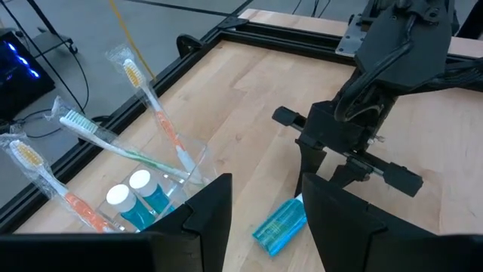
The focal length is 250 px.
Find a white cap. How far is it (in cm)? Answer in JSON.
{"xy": [121, 199], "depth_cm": 23.6}
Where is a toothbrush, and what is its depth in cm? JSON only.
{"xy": [134, 75], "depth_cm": 26.1}
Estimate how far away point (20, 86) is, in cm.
189.2
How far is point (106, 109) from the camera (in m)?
1.783
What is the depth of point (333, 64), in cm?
49.8
